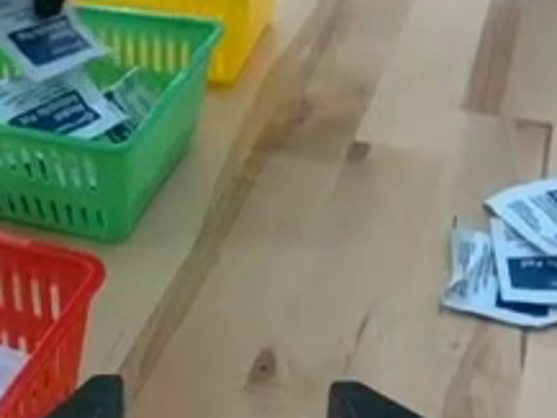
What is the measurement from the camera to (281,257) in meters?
0.338

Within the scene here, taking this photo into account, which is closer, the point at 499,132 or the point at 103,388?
the point at 103,388

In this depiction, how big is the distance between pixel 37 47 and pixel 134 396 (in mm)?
158

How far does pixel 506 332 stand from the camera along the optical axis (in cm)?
31.0

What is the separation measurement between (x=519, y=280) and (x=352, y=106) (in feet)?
0.476

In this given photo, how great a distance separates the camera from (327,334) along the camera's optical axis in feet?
0.999

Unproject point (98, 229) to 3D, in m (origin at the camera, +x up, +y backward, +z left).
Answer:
(-0.008, -0.335, 0.074)

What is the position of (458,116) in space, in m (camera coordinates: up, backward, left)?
(0.045, -0.431, -0.086)

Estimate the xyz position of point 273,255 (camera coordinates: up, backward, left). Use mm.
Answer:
(-19, -340, 3)

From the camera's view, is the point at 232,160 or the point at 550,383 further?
the point at 232,160

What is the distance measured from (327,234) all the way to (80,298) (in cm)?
14.0

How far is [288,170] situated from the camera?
0.388 m

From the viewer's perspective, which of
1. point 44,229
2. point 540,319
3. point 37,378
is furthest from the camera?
point 44,229

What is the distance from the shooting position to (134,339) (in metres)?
0.298

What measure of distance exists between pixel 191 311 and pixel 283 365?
0.043 m

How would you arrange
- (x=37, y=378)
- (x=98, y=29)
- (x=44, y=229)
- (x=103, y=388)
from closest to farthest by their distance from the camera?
(x=103, y=388), (x=37, y=378), (x=44, y=229), (x=98, y=29)

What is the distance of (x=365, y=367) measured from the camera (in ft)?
0.960

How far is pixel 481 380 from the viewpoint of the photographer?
0.955 ft

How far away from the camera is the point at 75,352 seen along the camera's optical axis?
25.2cm

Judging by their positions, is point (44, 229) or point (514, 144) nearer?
point (44, 229)

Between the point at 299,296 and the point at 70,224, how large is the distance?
9.9 cm

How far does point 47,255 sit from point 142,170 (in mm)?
88

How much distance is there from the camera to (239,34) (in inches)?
16.88
